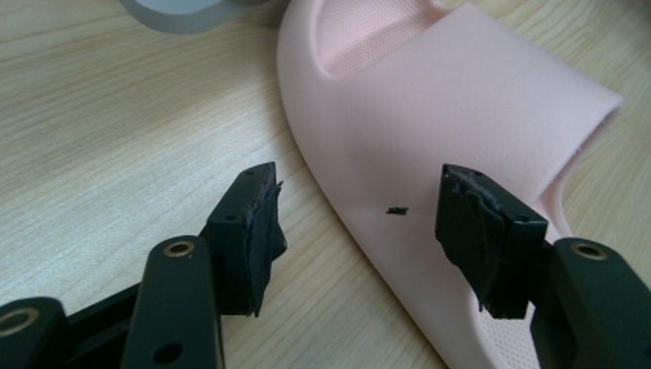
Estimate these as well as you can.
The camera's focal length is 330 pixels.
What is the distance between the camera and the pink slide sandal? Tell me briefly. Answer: It's about 12.6 cm away.
